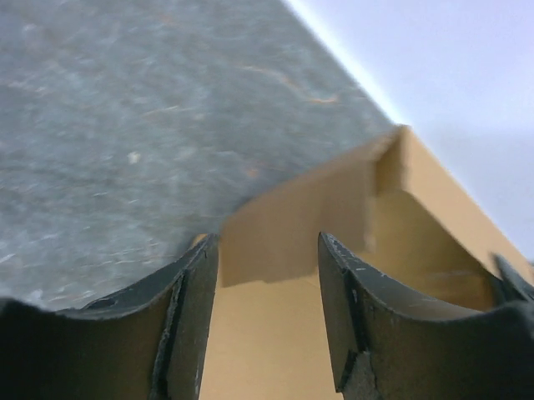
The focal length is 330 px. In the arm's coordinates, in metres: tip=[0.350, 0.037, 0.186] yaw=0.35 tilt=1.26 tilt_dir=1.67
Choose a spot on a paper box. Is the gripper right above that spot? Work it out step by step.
Paper box: pixel (256, 360)
Where the gripper would land: (147, 271)
Error right in the picture: about 0.117 m
Error up in the picture: about -0.082 m
Picture right, in the arm's axes = (cos(yaw), sin(yaw)) = (cos(0.35), sin(0.35)) = (0.939, 0.343)
Picture up, in the arm's axes = (-sin(yaw), cos(yaw)) = (-0.343, 0.939)
Move = error right * picture right + error up * picture up = 0.117 * (0.939, 0.343) + (-0.082) * (-0.343, 0.939) = (0.138, -0.037) m
Target = tip + move = (0.350, 0.037) + (0.138, -0.037) = (0.488, 0.000) m
Distance to move = sqrt(0.138^2 + (-0.037)^2) = 0.143 m
Lined up (within 0.02 m)? 0.143 >= 0.02, so no
